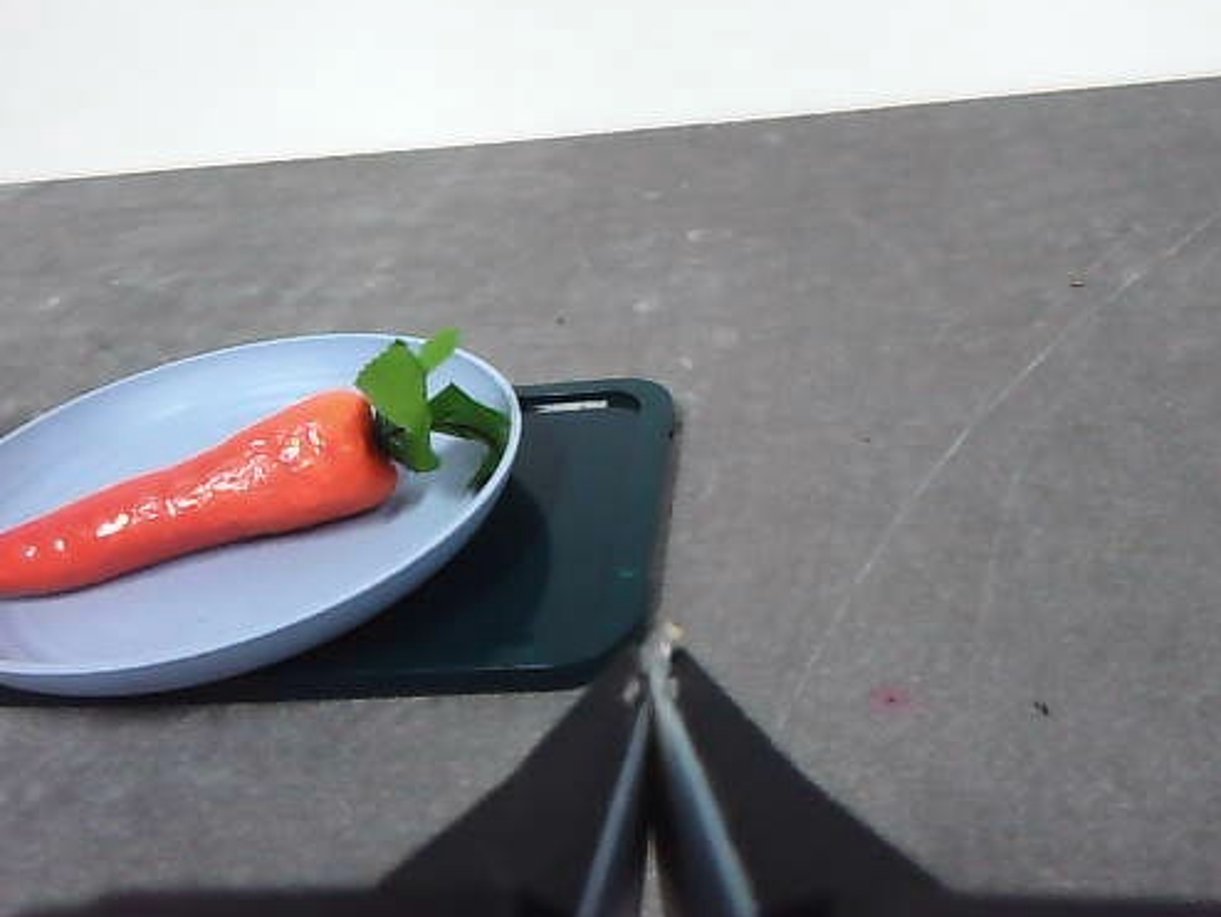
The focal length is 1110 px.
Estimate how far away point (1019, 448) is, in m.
0.371
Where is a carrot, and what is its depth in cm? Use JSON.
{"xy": [317, 463], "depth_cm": 34.6}
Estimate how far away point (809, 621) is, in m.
0.314
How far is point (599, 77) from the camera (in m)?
0.710
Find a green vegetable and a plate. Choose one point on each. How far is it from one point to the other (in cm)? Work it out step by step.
Green vegetable: at (394, 379), depth ≈ 33.6 cm
Plate: at (223, 611), depth ≈ 33.6 cm
Gap across the image ≈ 8.6 cm
Depth gap = 33.6 - 33.6 = 0.0 cm
Total distance = √(gap across the image² + depth gap²) = √(8.6² + 0.0²) = 8.6 cm
